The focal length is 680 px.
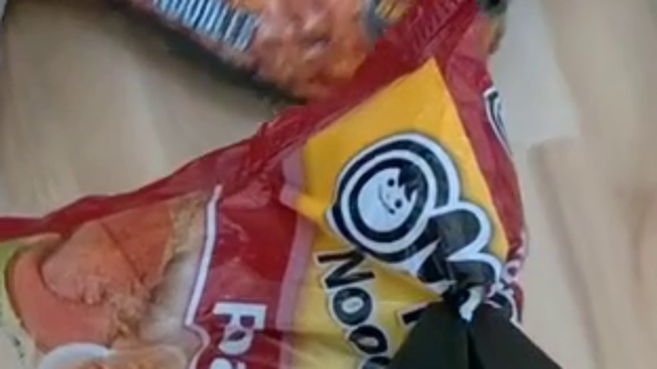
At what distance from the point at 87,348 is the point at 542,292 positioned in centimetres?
14.8

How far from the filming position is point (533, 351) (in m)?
0.084

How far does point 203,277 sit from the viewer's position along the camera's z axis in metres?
0.118

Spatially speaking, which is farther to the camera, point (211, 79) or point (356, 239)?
point (211, 79)

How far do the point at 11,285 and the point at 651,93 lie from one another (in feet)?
0.677

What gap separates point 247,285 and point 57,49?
0.409ft

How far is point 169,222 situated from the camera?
0.408ft

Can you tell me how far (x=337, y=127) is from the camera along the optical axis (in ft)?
0.380

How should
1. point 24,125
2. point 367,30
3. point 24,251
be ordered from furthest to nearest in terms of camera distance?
point 24,125 → point 367,30 → point 24,251

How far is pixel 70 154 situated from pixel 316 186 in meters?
0.115

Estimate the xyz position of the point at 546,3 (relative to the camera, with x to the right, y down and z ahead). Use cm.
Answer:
(7.5, -6.2, 23.1)

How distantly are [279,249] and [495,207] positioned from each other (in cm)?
3.6

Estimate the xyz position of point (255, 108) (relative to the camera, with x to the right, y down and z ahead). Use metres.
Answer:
(-0.022, -0.023, 0.213)

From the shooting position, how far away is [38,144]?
0.662ft

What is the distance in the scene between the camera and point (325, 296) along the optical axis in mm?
109

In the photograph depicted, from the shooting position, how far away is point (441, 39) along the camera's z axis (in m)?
0.117

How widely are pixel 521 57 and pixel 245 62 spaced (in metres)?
0.097

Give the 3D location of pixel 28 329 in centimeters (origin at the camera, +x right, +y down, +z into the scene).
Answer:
(-5.6, 2.7, 13.1)

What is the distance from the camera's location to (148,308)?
12.0cm

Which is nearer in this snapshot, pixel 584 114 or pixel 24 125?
pixel 24 125

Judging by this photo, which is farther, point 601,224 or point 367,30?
point 601,224

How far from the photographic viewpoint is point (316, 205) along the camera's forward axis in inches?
4.45

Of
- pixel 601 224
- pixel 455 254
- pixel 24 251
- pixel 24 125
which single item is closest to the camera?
pixel 455 254
